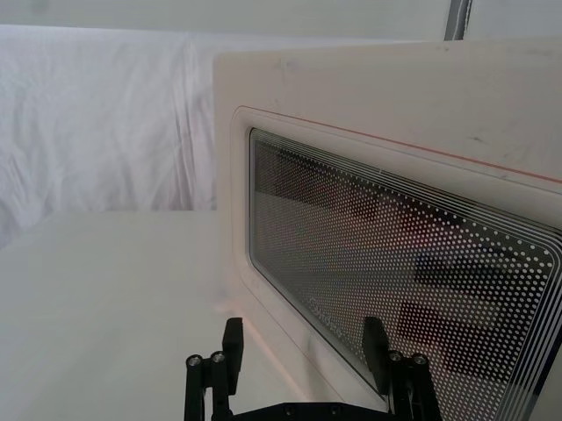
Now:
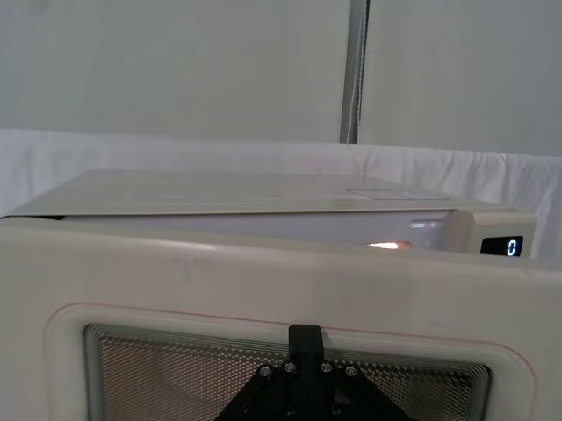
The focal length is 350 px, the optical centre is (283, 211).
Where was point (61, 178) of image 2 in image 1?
[205, 71]
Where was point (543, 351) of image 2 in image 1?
out of view
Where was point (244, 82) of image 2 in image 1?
out of view
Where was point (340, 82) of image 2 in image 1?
out of view
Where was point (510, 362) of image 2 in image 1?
out of view
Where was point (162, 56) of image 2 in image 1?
out of view
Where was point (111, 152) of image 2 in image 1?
[242, 48]
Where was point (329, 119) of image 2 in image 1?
[435, 24]
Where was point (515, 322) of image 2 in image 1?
out of view
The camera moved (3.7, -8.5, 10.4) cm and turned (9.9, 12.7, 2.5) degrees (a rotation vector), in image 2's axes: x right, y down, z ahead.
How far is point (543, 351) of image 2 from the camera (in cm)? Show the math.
In image 1: out of view, so can't triangulate
Estimated depth ≈ 16.5 cm
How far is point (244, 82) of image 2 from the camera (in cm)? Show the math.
In image 1: out of view, so can't triangulate
Estimated depth ≈ 78.4 cm
